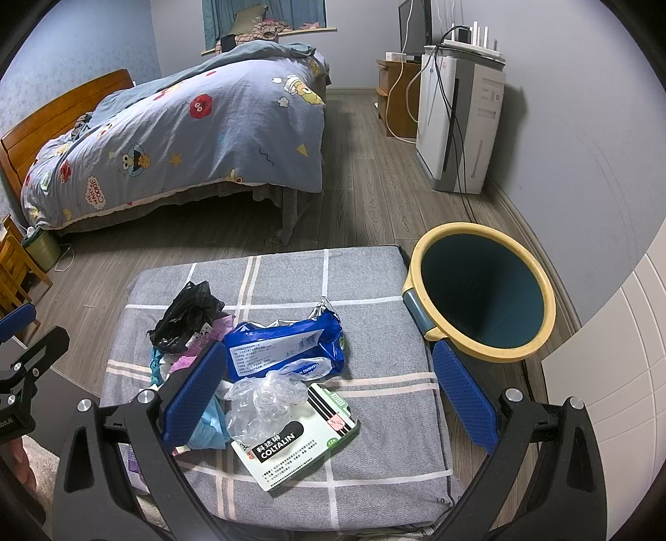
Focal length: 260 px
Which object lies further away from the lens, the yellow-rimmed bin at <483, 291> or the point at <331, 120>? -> the point at <331, 120>
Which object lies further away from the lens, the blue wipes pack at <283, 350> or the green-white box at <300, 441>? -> the blue wipes pack
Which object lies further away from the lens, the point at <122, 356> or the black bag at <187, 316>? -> the point at <122, 356>
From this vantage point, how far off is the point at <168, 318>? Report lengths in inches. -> 9.7 in
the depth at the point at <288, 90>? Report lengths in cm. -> 53.5 cm
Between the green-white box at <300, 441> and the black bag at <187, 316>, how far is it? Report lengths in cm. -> 18.6 cm
